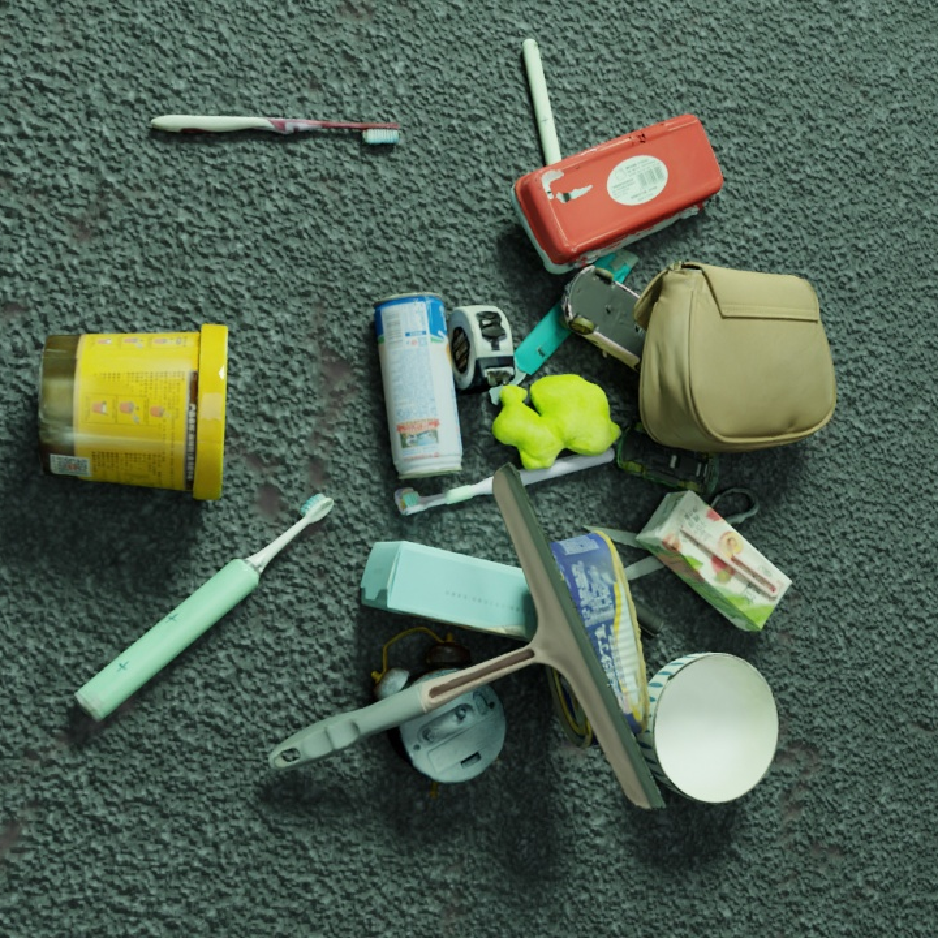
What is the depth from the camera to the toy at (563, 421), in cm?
94.9
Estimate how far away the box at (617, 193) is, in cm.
97.7
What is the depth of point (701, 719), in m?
0.924
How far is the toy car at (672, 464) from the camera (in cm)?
98.4
